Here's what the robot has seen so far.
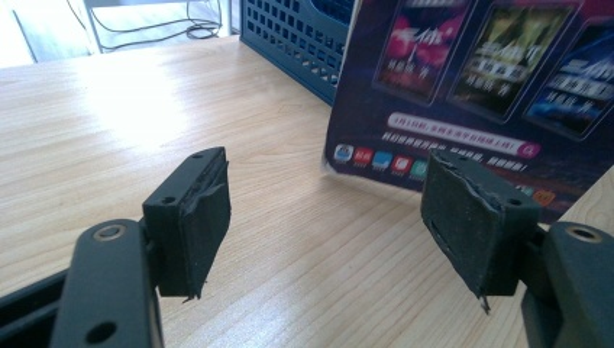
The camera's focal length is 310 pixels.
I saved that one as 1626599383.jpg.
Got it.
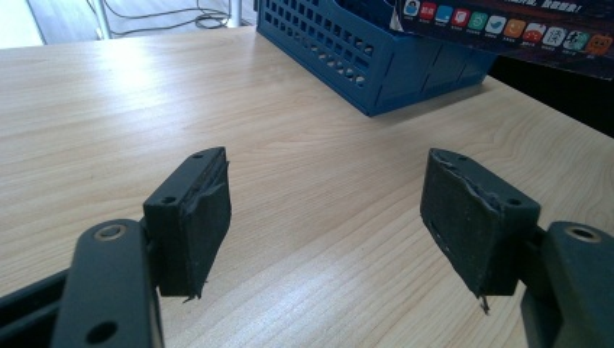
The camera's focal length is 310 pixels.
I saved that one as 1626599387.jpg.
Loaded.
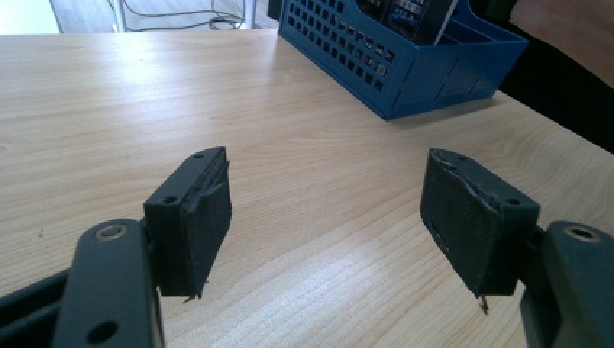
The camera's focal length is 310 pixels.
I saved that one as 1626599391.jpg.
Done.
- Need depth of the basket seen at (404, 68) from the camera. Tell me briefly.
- Roughly 32.6 centimeters from the viewpoint.
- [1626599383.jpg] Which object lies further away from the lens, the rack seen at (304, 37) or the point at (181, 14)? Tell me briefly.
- The point at (181, 14), I'd say.
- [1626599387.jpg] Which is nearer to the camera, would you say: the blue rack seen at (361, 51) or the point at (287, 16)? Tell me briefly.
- The blue rack seen at (361, 51), it seems.
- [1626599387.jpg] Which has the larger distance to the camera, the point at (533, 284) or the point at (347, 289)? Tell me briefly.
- It would be the point at (347, 289).
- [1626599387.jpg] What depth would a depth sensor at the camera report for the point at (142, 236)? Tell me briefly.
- About 7.2 centimeters.
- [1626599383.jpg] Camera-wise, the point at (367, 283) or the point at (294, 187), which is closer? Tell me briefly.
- Pretty sure it's the point at (367, 283).
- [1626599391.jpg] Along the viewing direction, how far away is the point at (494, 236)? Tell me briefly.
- Estimated at 7.3 centimeters.
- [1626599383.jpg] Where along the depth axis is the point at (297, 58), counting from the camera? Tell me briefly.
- The depth is 38.1 centimeters.
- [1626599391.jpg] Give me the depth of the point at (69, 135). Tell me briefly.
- Close to 24.7 centimeters.
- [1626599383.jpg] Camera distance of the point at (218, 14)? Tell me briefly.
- The point at (218, 14) sits about 200.2 centimeters away.
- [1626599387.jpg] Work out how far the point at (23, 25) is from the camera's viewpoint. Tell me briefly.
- The point at (23, 25) sits about 138.0 centimeters away.
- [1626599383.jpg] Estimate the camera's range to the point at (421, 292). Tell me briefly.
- 20.1 centimeters or so.
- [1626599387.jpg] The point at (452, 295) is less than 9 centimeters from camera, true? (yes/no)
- no
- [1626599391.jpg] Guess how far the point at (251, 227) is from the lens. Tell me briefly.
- The depth is 21.9 centimeters.
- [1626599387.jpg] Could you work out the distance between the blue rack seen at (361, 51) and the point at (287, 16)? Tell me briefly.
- ~14.0 centimeters
